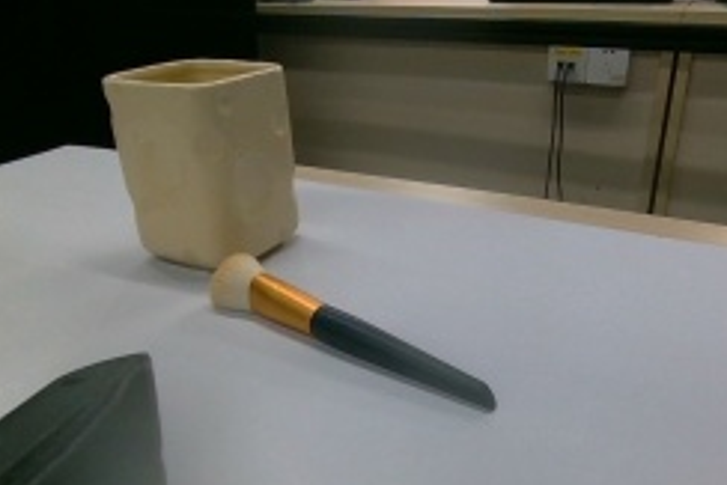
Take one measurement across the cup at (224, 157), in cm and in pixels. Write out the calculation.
Actual size: about 9.5 cm
Edge pixels: (127, 177), (290, 144)
Size in the image = sqrt((290 - 127)^2 + (177 - 144)^2) = 166 px
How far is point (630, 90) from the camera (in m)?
1.384
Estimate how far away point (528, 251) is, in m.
0.406
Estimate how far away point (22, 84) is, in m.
0.915
